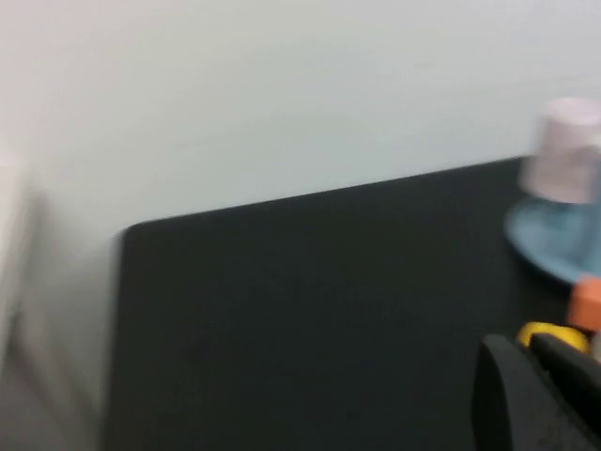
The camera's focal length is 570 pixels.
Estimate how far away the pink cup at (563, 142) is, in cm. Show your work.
Physical size ≈ 10.2 cm
Edges: (554, 200), (571, 98)
Size in pixels = √((571 - 554)² + (200 - 98)²) = 103 px
Distance from the camera = focal length × physical size / size in pixels = 570 × 10.2 / 103 = 56.4 cm
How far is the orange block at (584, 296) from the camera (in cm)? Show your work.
Physical size ≈ 4.5 cm
Edges: (584, 277), (584, 328)
Size in pixels = 328 - 277 = 51 px
Distance from the camera = focal length × physical size / size in pixels = 570 × 4.5 / 51 = 50.3 cm
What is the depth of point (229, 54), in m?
0.61
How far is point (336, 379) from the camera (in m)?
0.47
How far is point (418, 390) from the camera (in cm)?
46.0
